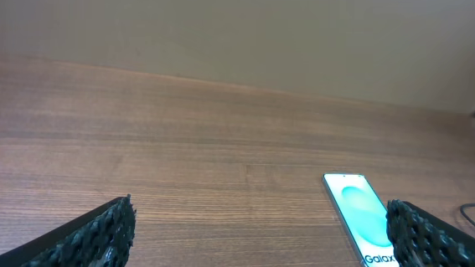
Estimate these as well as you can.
What's the approach-axis offset to the phone @ (361, 209) from the fingertips in meters? Answer: 0.193 m.
Would a move to the left bring the gripper in line with the phone @ (361, 209)? Yes or no? Answer: No.
